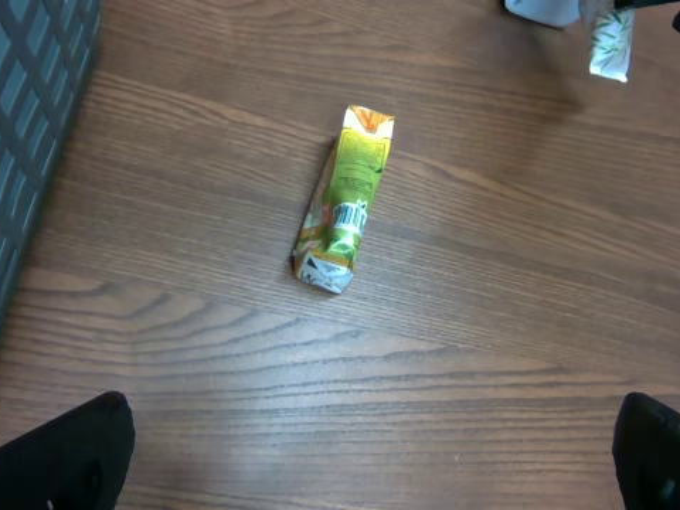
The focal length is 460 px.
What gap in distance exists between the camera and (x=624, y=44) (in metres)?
0.345

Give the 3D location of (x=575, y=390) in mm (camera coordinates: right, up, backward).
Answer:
(199, -114, -375)

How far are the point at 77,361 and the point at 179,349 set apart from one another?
6.2 cm

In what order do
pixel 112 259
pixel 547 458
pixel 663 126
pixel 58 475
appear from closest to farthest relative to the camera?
pixel 58 475 → pixel 112 259 → pixel 547 458 → pixel 663 126

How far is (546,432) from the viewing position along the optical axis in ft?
1.179

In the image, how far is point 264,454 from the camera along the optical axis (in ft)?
1.019

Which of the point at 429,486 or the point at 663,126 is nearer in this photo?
the point at 429,486

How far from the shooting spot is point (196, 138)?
365 mm

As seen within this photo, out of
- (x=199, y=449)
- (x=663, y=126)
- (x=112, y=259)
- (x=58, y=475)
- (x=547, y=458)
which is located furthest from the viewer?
(x=663, y=126)

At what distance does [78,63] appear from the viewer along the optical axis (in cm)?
30.7

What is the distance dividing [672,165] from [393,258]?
35.2cm

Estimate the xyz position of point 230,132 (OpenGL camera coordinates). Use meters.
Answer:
(-0.087, 0.098, -0.374)

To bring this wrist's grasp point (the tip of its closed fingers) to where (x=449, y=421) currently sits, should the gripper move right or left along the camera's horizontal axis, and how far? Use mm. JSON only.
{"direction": "right", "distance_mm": 79}

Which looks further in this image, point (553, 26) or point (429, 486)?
point (553, 26)

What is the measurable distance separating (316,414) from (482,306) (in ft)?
0.527

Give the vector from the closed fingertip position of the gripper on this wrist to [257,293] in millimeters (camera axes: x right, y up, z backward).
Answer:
(-64, 6, -245)

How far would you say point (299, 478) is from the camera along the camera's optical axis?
31.1 cm

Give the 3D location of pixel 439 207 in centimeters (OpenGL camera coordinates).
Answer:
(8.7, 4.1, -39.6)

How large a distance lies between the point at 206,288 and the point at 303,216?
3.64 inches

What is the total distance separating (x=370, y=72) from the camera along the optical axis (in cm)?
42.2

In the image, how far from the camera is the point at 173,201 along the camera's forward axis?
0.347 m

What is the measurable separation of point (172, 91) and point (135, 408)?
0.787 ft

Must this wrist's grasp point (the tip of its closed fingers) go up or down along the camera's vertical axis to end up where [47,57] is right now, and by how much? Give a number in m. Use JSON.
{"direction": "up", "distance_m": 0.142}

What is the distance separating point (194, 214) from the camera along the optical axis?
347 mm

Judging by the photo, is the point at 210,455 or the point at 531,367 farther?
the point at 531,367

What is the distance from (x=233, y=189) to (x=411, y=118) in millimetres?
175

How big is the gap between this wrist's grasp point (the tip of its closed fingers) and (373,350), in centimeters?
25.6
